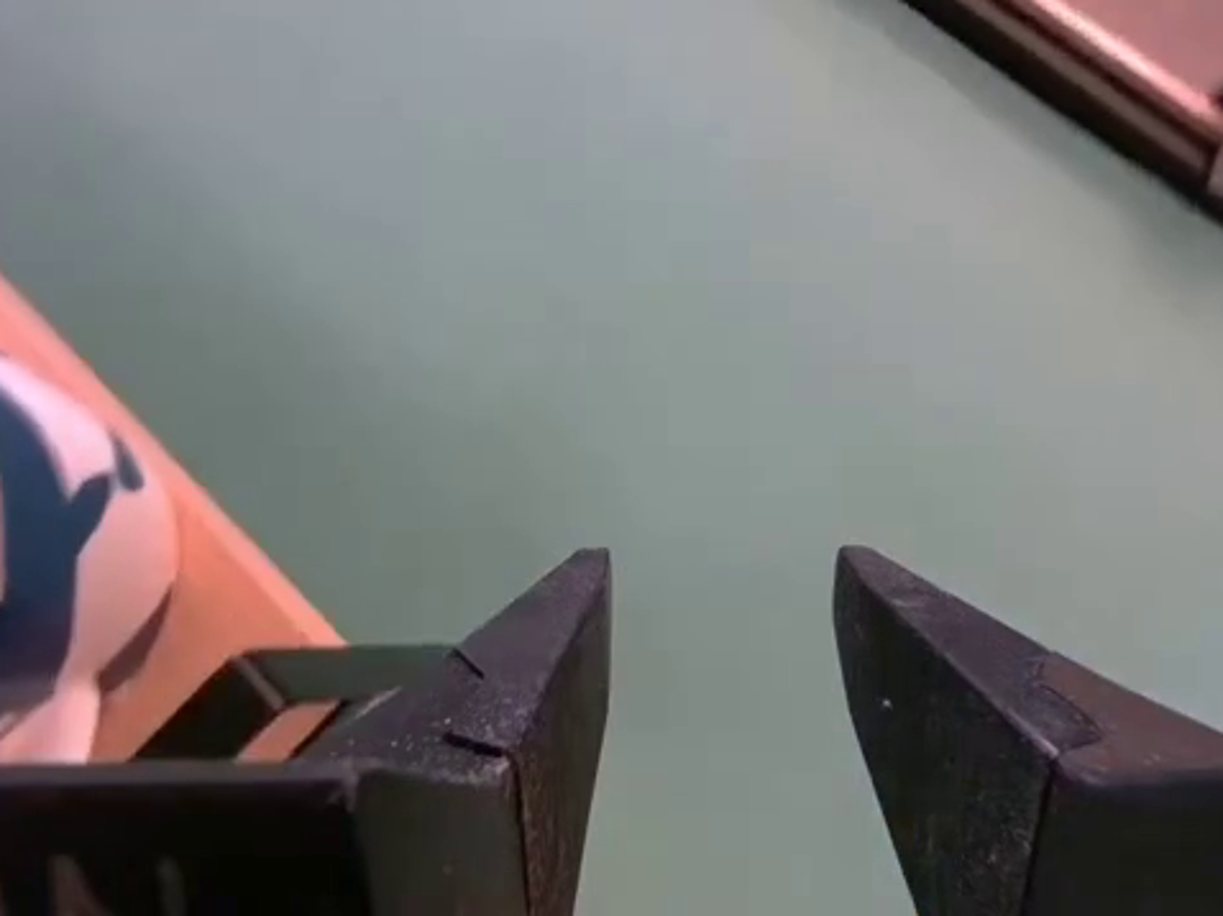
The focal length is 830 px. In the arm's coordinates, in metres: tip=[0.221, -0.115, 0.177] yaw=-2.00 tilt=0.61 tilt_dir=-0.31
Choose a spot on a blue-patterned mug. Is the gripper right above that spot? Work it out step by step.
Blue-patterned mug: at (11, 510)
Going straight down, the gripper lands at: (741, 640)
Gap right in the image ≈ -0.100 m
Gap up in the image ≈ 0.011 m
Image right, in the arm's axes = (cos(yaw), sin(yaw)) = (cos(-2.00), sin(-2.00)) = (-0.416, -0.909)
Image up, in the arm's axes = (-sin(yaw), cos(yaw)) = (0.909, -0.416)
Move = gap right × image right + gap up × image up = -0.100 × (-0.416, -0.909) + 0.011 × (0.909, -0.416) = (0.052, 0.086) m
New position = tip + move = (0.221, -0.115) + (0.052, 0.086) = (0.273, -0.029) m
Distance to move = √(0.052² + 0.086²) = 0.100 m
Lined up (within 0.02 m)? 0.100 ≥ 0.02, so no
